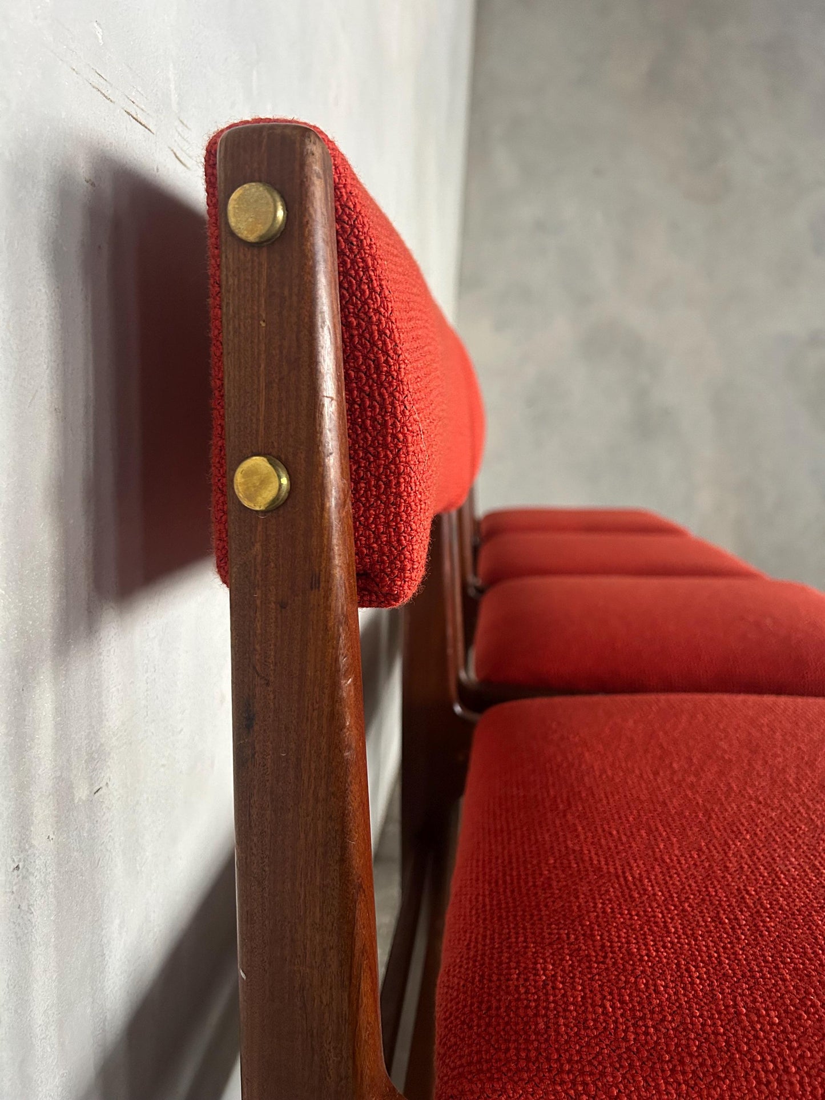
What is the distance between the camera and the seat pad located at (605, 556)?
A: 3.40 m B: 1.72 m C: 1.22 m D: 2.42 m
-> B: 1.72 m
